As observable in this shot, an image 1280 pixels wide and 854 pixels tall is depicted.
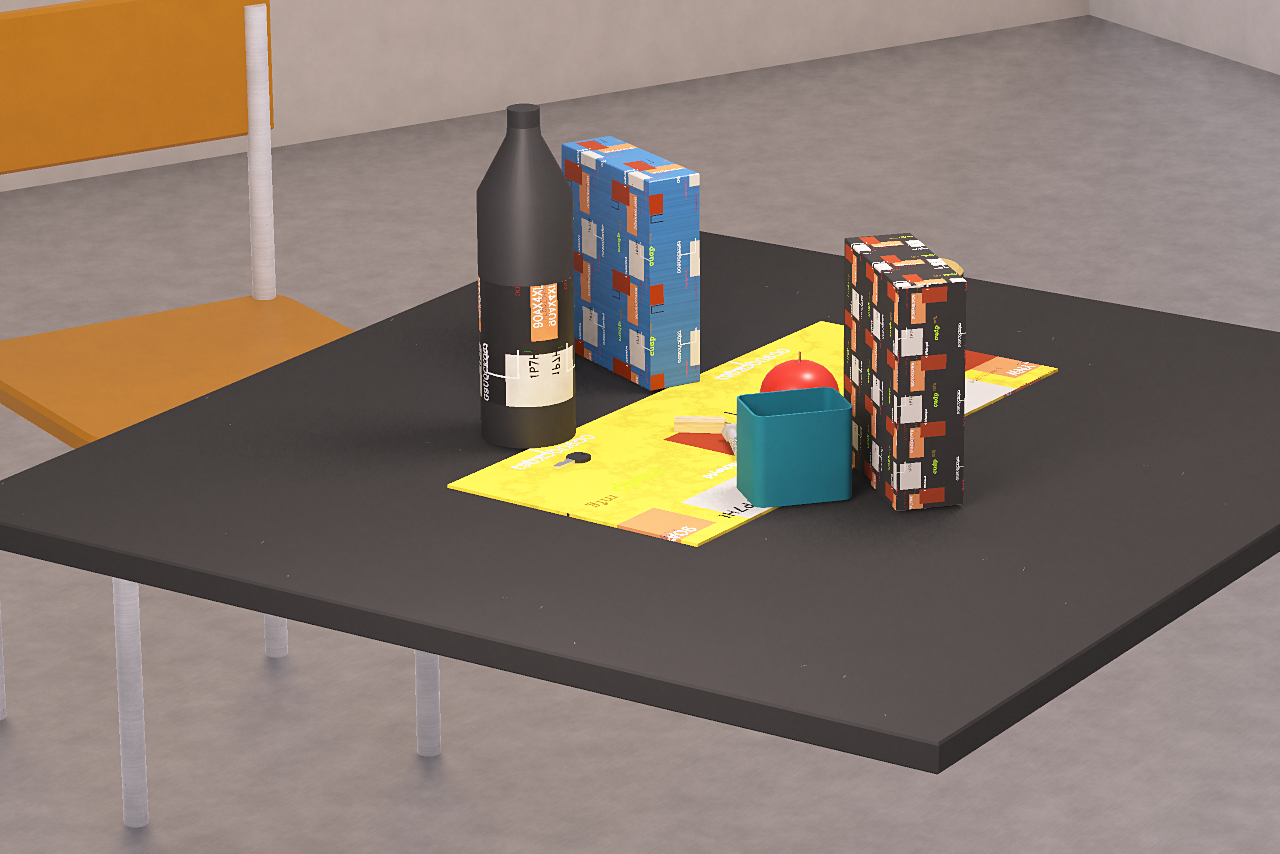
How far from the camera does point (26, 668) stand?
571.6cm

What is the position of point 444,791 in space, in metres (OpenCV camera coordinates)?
(-0.224, 0.417, 5.340)

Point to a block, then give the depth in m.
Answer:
[699,424], 4.316 m

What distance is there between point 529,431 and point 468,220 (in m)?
3.350

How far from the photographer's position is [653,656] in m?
3.787

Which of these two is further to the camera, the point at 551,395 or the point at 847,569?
the point at 551,395

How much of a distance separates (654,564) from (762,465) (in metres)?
0.171

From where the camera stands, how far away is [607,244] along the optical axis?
4.461 metres

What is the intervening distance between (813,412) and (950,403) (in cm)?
12.1

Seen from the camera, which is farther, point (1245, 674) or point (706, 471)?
point (1245, 674)

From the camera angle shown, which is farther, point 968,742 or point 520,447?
point 520,447

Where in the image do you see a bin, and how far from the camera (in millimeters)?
(794,447), 4109 millimeters

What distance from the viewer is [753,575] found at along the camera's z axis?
3.965 meters

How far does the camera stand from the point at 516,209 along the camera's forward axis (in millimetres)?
4208

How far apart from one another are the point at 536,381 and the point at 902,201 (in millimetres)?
3487

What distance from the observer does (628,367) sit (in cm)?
446.6

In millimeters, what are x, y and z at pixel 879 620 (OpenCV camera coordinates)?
(198, 160, 3861)

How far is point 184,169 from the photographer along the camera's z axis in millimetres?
7915

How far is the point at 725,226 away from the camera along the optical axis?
755.7 cm
